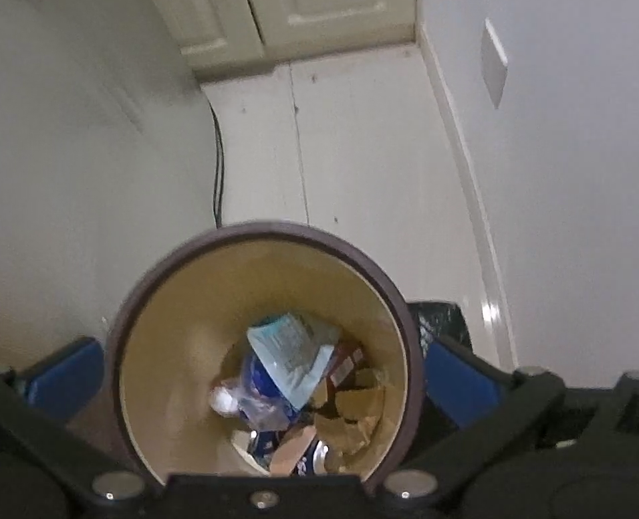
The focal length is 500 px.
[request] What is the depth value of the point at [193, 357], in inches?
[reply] 19.8 in.
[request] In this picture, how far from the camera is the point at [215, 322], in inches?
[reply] 19.9 in.
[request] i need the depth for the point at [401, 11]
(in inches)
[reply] 39.3 in.
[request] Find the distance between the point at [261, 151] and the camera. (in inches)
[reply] 41.2 in.
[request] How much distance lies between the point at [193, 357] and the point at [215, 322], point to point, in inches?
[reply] 1.8 in.
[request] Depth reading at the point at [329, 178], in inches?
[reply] 39.6 in.
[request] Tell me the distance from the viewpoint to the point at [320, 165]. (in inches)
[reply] 40.1 in.
